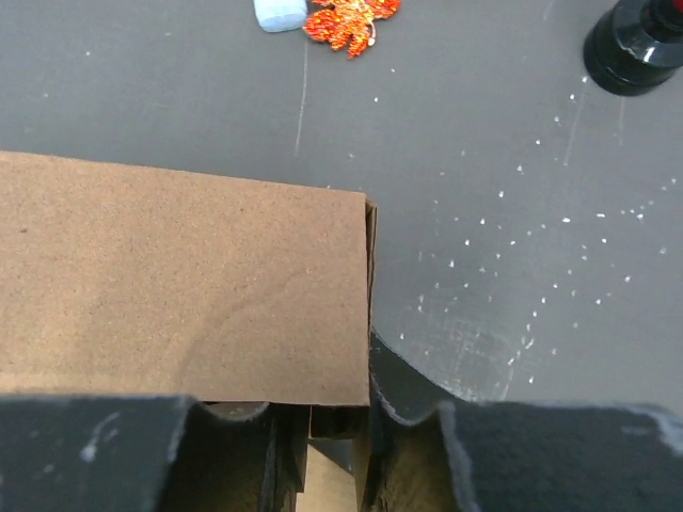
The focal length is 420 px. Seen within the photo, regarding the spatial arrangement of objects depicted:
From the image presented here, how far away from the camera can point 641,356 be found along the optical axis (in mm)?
178

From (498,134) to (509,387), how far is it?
11.3cm

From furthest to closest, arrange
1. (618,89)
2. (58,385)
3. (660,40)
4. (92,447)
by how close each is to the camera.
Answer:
(618,89), (660,40), (58,385), (92,447)

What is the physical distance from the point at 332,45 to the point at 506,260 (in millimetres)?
126

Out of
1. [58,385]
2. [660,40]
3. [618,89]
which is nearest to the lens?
[58,385]

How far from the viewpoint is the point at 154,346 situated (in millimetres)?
82

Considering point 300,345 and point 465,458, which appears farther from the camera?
point 300,345

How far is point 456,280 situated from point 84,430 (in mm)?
167

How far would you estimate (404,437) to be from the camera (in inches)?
1.74

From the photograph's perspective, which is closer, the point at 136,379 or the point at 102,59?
the point at 136,379

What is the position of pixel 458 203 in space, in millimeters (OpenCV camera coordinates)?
(52, -25, 187)

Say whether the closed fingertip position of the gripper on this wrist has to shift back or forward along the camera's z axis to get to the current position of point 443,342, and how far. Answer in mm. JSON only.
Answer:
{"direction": "forward", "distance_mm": 31}

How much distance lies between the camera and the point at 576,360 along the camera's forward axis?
178 millimetres

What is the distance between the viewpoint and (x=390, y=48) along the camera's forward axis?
0.20 meters

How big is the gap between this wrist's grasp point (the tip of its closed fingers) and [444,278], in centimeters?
6.0

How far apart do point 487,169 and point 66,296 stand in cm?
16.8

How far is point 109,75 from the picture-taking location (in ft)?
0.64

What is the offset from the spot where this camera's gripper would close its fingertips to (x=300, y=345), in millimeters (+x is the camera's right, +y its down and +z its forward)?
(-5, -3, -63)

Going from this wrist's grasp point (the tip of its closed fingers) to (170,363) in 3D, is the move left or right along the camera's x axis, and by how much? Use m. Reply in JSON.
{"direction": "left", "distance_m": 0.030}

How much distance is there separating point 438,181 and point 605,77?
9.1 cm

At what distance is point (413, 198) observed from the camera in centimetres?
18.7

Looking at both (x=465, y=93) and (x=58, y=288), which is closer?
(x=58, y=288)

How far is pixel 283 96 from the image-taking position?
0.19 meters

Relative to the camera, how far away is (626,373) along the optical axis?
0.582ft

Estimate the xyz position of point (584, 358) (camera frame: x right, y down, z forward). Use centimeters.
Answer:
(10.4, 4.3, 17.8)

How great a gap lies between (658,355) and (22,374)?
0.22 m

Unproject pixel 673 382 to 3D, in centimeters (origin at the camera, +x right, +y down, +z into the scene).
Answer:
(14.2, 5.3, 17.7)
